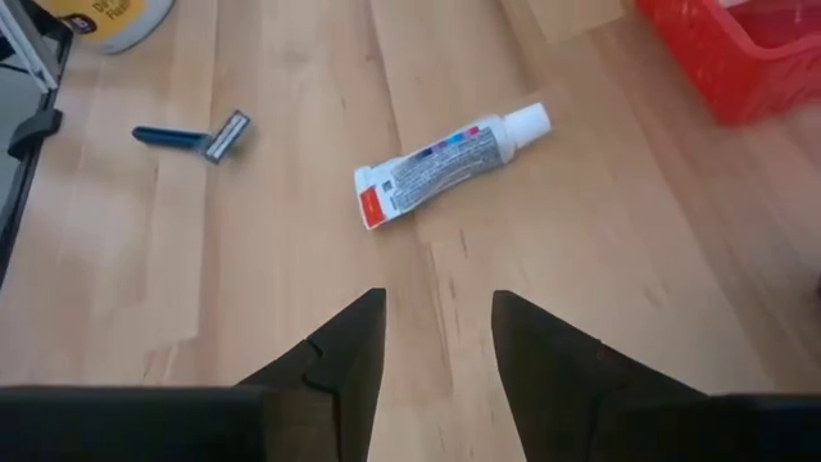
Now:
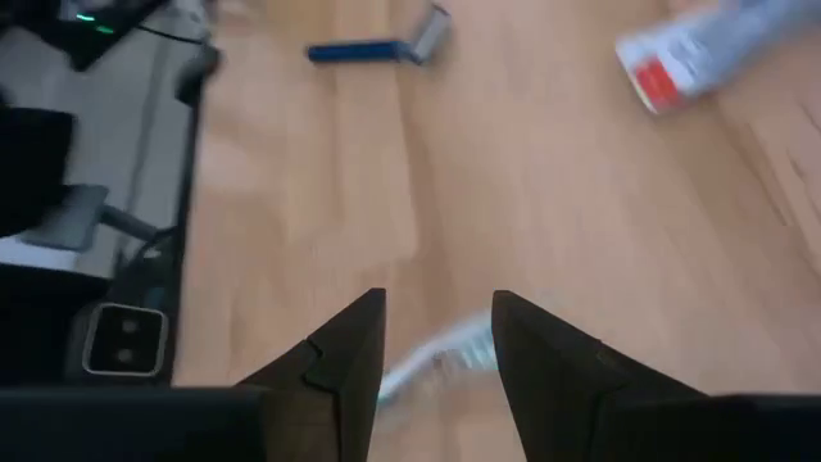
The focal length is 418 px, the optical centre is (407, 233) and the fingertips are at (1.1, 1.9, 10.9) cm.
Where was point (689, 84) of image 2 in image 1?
[390, 213]
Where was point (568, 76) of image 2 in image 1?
[325, 191]
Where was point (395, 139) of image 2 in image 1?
[196, 224]
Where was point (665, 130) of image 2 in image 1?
[379, 245]
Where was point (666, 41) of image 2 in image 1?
[381, 178]
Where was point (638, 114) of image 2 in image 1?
[363, 231]
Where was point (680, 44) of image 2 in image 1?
[387, 182]
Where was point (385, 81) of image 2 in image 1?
[198, 168]
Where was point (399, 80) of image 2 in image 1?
[208, 168]
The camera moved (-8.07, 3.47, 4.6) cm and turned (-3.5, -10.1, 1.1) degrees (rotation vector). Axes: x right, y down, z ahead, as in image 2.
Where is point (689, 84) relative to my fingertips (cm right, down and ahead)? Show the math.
In image 1: (390, 213)
Lens distortion: small
With the camera's turn undone = (390, 213) rotated by (3.5, 10.1, -1.1) degrees = (464, 187)
Disparity in x = 464 - 689 = -225 px
Pixels from centre = 464 - 407 = 57 px
Depth = (focal length * move right - pixels from centre * move ahead) / disparity = (418 * (-8.07) - 57 * 4.6) / (-225) = (-3373.26 - 262.2) / (-225) = -3635.46 / (-225) = 16.2 cm
Right of the camera ≈ 11.1 cm
Down from the camera ≈ -5.8 cm
From the fingertips = (right, down, depth) - fingertips = (11.1, -5.8, 16.2) - (1.1, 1.9, 10.9) = (10.0, -7.7, 5.3) cm
Between the fingers? no
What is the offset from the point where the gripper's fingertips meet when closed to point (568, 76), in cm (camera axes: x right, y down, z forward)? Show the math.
In image 1: (325, 191)
Lens distortion: small
With the camera's turn undone = (325, 191) rotated by (3.5, 10.1, -1.1) degrees = (398, 167)
Disparity in x = 398 - 568 = -170 px
Pixels from centre = 398 - 407 = -9 px
Depth = (focal length * move right - pixels from centre * move ahead) / disparity = (418 * (-8.07) - (-9) * 4.6) / (-170) = (-3373.26 - (-41.4)) / (-170) = -3331.86 / (-170) = 19.6 cm
Right of the camera ≈ 7.7 cm
Down from the camera ≈ -7.4 cm
From the fingertips = (right, down, depth) - fingertips = (7.7, -7.4, 19.6) - (1.1, 1.9, 10.9) = (6.6, -9.3, 8.7) cm
Between the fingers? no
